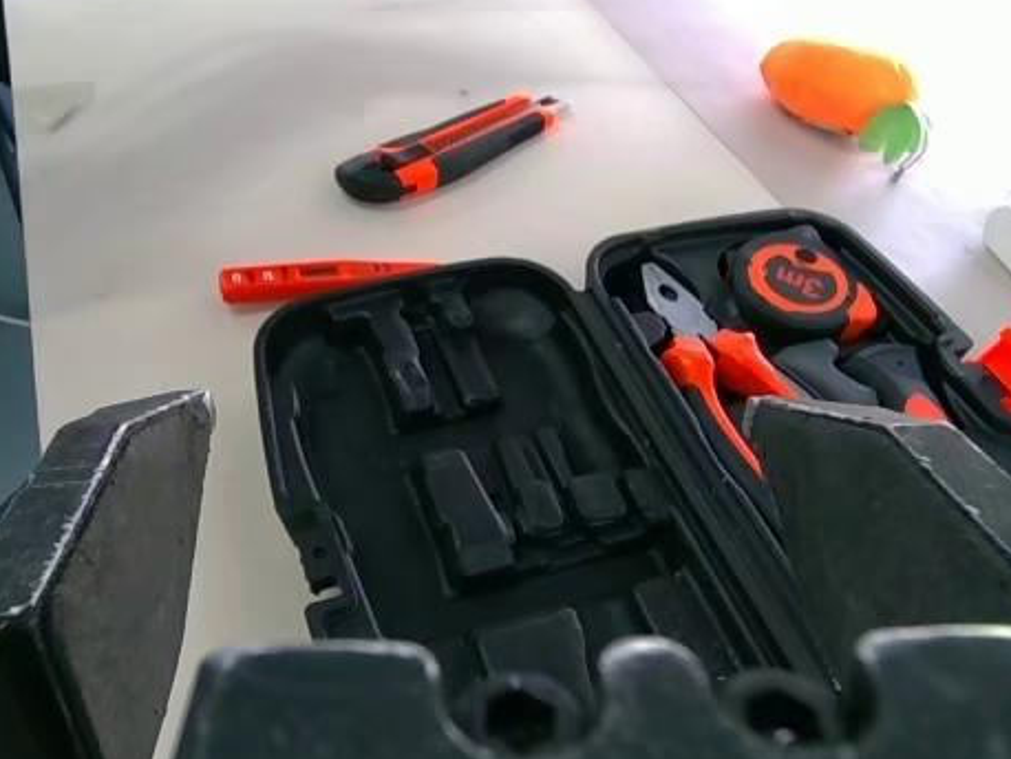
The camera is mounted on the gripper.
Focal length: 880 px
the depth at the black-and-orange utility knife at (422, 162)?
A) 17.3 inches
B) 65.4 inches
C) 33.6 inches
A)
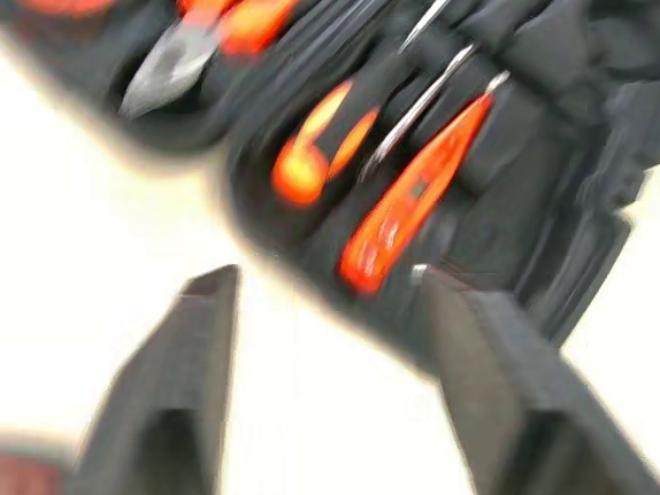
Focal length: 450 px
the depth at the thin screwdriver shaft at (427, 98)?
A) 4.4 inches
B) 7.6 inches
B)
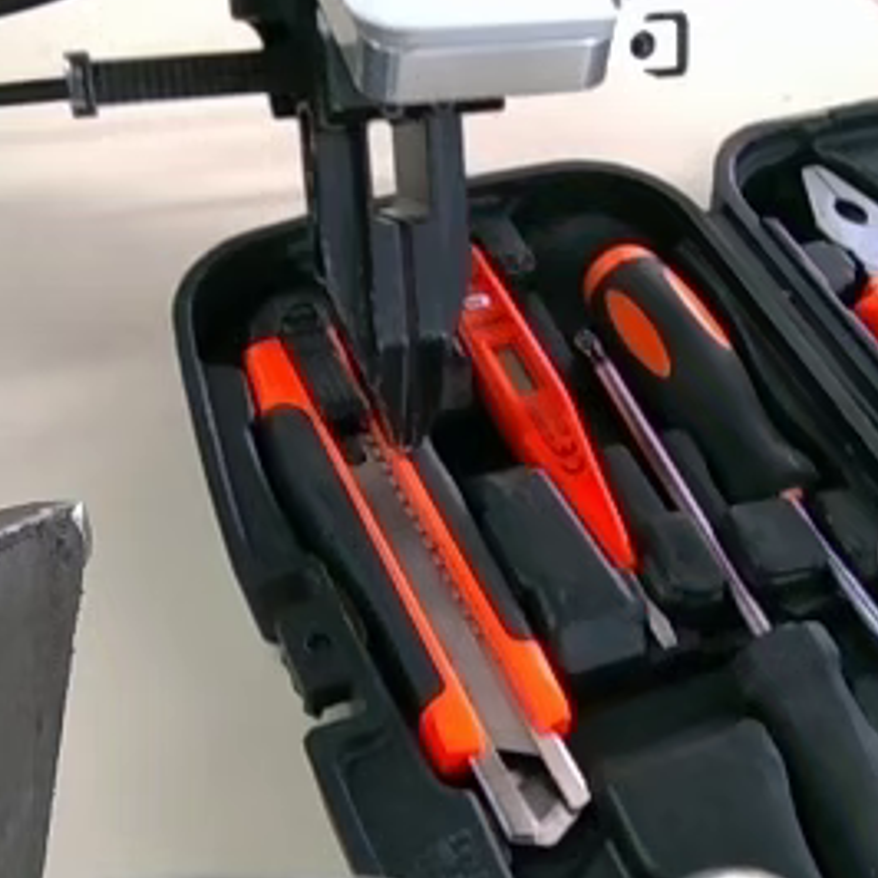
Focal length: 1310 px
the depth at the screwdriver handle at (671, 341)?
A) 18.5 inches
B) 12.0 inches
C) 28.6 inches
B)
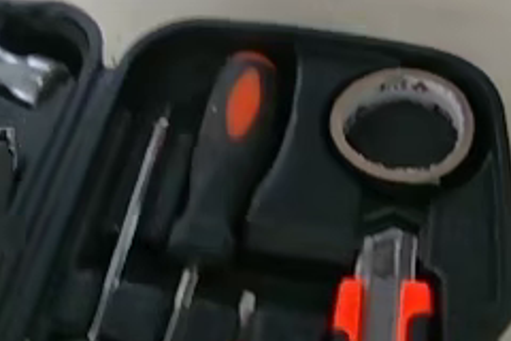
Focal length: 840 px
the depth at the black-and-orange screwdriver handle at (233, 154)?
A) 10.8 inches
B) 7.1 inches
A)
